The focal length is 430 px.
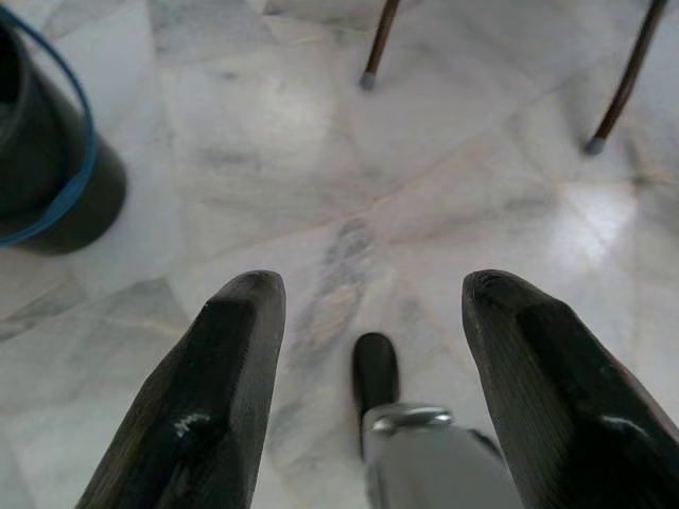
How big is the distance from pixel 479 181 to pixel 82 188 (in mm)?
610

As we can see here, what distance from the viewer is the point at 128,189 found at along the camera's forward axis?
2.476 ft

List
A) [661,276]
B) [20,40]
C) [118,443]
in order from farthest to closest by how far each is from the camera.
[661,276], [20,40], [118,443]

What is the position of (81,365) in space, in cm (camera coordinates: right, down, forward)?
(-41.6, 17.1, 68.4)

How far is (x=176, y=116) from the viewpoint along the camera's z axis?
2.590 feet

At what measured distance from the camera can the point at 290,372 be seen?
0.66 metres

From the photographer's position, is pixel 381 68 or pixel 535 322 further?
pixel 381 68

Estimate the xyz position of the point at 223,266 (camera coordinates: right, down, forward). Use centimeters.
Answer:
(-19.5, 1.5, 70.6)

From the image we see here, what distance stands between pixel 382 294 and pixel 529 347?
0.62m

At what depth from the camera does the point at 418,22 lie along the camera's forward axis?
0.84m

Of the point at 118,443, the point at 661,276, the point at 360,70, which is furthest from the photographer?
the point at 360,70

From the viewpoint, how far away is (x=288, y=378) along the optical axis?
657 millimetres

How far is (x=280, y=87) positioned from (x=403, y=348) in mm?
519

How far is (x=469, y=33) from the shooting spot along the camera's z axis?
84.3cm

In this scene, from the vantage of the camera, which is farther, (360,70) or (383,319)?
(360,70)

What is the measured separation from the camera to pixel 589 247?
696mm

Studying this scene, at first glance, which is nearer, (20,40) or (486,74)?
(20,40)

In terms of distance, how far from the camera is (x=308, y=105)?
2.571ft

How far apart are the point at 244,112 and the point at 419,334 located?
1.638ft

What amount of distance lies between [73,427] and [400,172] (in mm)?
660

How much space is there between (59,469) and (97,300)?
25.6 centimetres

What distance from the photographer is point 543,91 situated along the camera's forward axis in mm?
803

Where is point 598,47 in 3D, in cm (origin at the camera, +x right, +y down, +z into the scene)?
(49.7, -40.9, 82.8)
